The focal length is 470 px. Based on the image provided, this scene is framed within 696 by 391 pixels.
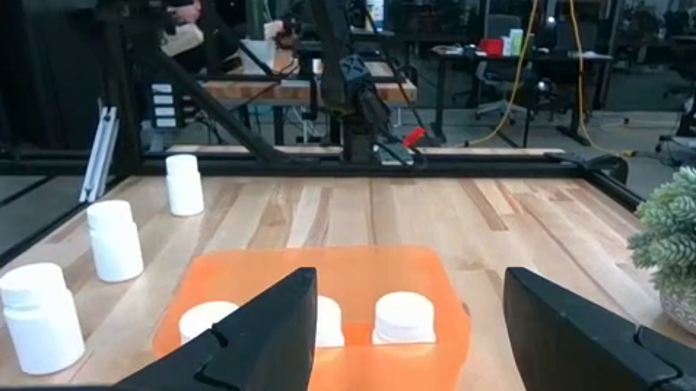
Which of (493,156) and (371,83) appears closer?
(371,83)

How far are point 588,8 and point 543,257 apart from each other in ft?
12.822

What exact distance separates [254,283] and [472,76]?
3782 mm

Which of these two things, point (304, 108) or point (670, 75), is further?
point (670, 75)

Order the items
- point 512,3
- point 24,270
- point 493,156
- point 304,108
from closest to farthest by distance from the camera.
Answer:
point 24,270 → point 493,156 → point 304,108 → point 512,3

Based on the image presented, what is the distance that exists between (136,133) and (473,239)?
542 mm

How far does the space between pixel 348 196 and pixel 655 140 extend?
403.2cm

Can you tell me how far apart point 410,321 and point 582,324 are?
8.36 inches

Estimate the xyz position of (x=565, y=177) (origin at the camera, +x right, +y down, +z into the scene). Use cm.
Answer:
(36.5, -3.0, 77.5)

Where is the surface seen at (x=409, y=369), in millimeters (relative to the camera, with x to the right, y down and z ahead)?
(36, 102, 271)

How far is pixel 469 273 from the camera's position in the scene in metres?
0.483

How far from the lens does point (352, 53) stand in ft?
2.296

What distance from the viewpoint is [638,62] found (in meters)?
3.789

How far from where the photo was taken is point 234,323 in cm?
7.9

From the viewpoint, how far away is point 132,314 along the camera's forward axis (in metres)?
0.419

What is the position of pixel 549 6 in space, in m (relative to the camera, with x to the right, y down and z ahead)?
(1.581, -1.478, 3.665)

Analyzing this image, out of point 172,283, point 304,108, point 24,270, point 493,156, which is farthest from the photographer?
point 304,108

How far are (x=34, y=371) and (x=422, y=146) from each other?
25.99 inches

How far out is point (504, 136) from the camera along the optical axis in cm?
378.6

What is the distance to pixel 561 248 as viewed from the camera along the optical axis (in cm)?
53.0

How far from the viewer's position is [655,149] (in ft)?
11.674

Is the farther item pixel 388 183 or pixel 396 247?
pixel 388 183

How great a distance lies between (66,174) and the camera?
787mm
